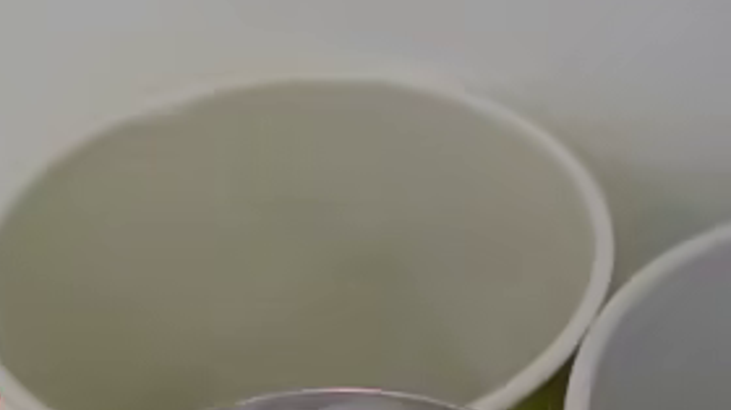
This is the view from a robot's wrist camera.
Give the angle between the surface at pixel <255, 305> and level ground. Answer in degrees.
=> 77 degrees
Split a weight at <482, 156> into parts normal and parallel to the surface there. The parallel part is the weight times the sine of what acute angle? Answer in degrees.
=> 74 degrees
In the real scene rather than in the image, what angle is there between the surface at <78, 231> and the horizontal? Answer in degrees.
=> 75 degrees
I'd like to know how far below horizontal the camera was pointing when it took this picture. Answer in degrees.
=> 36 degrees
